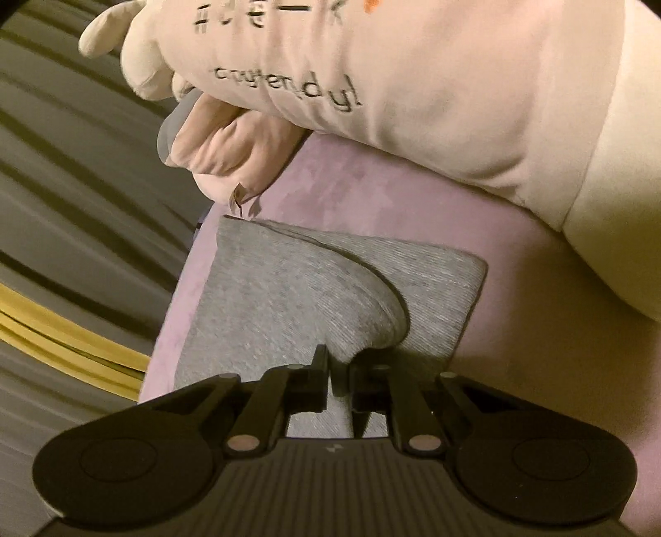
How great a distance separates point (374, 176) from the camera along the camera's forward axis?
0.222m

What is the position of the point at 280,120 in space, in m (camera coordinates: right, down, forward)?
(-0.053, -0.153, 0.264)

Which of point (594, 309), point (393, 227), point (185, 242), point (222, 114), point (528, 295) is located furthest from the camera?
point (185, 242)

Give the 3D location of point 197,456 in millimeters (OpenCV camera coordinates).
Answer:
(-27, 35, 48)

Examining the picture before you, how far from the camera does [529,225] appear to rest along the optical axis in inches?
5.12

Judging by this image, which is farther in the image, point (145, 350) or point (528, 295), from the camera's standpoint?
point (145, 350)

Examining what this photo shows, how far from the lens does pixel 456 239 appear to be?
6.28 inches

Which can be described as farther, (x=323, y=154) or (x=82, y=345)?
(x=82, y=345)

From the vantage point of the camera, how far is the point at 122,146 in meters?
0.904

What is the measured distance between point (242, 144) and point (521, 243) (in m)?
0.250

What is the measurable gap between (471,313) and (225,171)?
0.264 m

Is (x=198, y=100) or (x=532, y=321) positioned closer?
(x=532, y=321)

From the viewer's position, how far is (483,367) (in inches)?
4.89

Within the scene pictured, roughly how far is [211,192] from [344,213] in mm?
193

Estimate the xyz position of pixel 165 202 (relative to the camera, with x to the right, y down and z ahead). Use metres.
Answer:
(-0.681, -0.309, 1.071)

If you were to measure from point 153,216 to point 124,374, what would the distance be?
0.670m

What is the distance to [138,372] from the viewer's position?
1071 mm

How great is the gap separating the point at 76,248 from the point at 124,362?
507 millimetres

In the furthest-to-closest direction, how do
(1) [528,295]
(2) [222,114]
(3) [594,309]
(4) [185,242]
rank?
(4) [185,242] > (2) [222,114] > (1) [528,295] > (3) [594,309]

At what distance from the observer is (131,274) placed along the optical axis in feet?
3.348

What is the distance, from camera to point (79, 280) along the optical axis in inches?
34.44

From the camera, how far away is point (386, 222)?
20.0 centimetres

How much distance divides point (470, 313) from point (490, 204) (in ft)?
0.204
